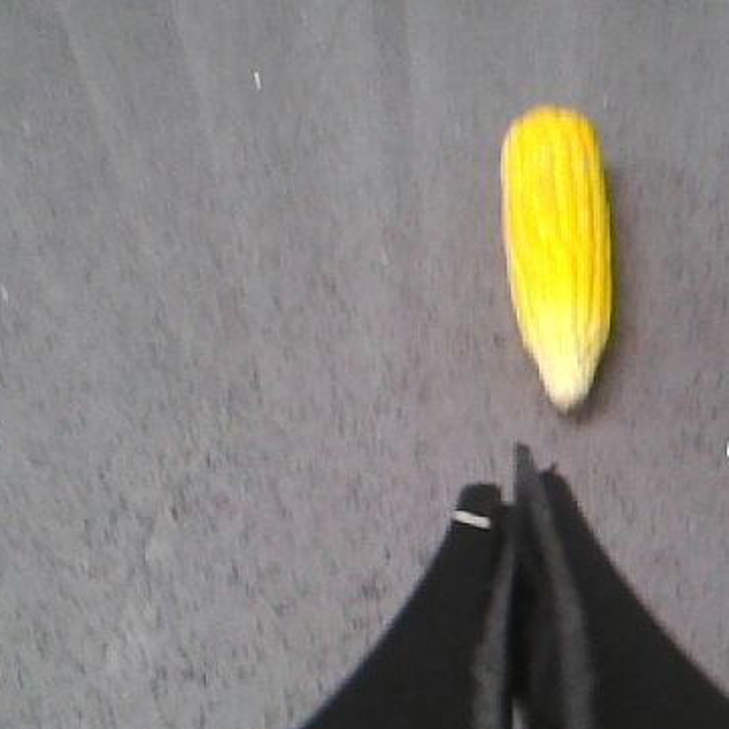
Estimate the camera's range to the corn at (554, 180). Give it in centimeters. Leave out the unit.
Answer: 46
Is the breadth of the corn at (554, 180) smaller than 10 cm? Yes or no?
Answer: yes
